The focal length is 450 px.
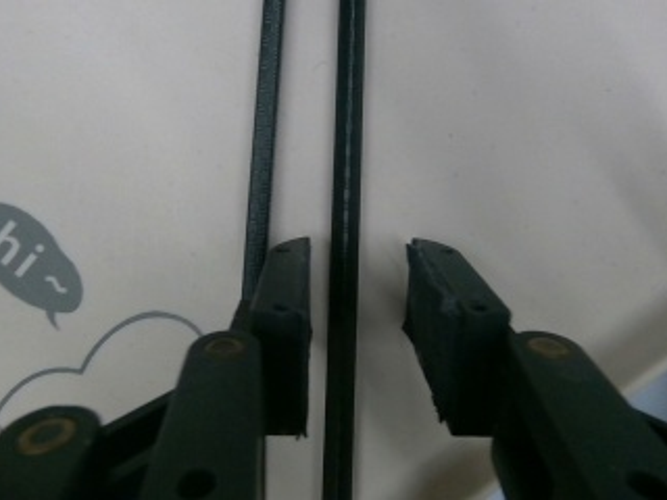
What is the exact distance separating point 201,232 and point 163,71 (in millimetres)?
38

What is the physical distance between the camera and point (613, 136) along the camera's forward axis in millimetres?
107

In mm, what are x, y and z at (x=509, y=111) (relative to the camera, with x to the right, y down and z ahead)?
(41, -32, 107)

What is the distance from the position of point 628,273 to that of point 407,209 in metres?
0.06

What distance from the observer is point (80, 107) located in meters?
0.10

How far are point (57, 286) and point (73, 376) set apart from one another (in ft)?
0.08

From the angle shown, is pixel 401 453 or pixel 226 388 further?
pixel 401 453

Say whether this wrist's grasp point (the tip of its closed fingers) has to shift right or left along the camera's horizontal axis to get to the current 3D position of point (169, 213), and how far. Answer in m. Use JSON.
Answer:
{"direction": "left", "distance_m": 0.046}

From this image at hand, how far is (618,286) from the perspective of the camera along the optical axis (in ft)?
0.37

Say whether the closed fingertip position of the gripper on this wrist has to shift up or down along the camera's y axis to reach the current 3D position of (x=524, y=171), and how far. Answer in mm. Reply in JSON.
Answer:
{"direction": "up", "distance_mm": 27}

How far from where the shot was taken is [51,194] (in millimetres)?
107

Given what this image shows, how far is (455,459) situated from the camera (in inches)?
4.67

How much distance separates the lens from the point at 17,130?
10.5cm

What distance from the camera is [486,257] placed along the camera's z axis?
111 mm

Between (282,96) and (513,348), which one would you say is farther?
(282,96)

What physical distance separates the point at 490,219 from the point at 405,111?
33 millimetres

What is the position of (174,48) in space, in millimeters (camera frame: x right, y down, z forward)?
(-37, -46, 103)

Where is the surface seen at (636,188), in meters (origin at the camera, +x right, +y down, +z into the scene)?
(0.072, -0.015, 0.109)

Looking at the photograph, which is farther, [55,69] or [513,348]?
[55,69]

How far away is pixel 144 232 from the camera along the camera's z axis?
0.357 feet

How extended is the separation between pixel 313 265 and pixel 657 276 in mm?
84

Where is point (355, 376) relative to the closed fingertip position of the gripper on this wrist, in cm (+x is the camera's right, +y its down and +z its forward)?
(0.0, 2.4, 0.3)

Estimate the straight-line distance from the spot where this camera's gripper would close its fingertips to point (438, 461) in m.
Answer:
0.05

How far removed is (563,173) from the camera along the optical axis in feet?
0.36
